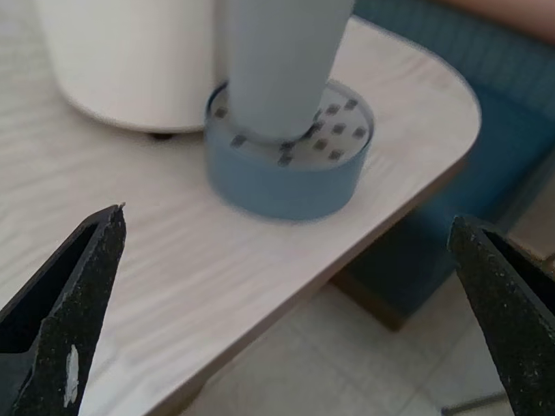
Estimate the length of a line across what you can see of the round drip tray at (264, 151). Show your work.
Physical size ≈ 11.1 cm
Edge pixels: (206, 153), (367, 149)
Size in the image = √((367 - 206)² + (153 - 149)²) = 161 px
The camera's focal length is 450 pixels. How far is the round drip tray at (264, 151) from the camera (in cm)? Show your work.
Distance = focal length · physical size / size in the image = 450 · 11.1 / 161 = 31.0 cm
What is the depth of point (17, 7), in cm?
51.4
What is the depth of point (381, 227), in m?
0.333
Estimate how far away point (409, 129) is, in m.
0.411
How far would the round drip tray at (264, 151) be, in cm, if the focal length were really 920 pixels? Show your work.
Distance = focal length · physical size / size in the image = 920 · 11.1 / 161 = 63.4 cm
